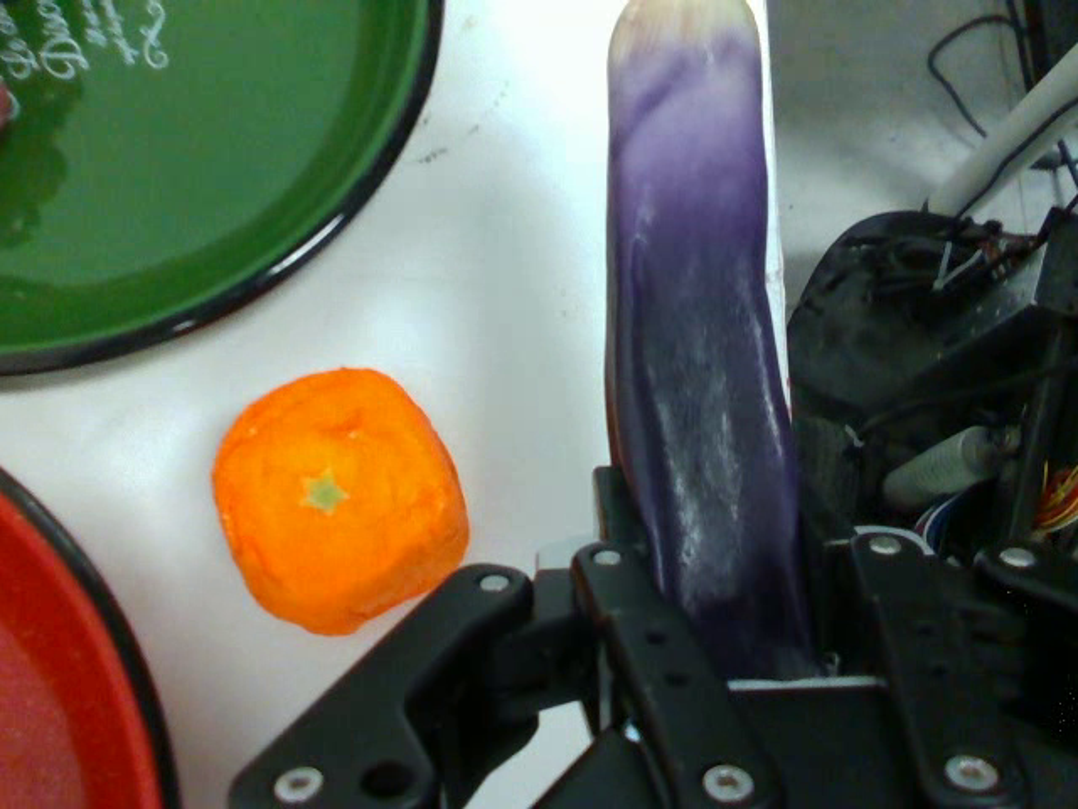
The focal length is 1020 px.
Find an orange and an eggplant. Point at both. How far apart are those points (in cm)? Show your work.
Orange: at (339, 498), depth ≈ 22.5 cm
Eggplant: at (701, 386), depth ≈ 17.1 cm
Gap across the image ≈ 7.5 cm
Depth gap = 22.5 - 17.1 = 5.4 cm
Straight-line distance = √(gap across the image² + depth gap²) = √(7.5² + 5.4²) = 9.2 cm
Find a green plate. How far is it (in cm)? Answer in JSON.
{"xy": [187, 186], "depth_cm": 28.9}
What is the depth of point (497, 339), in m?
0.291
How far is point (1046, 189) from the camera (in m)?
0.996
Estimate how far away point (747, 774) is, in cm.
9.3
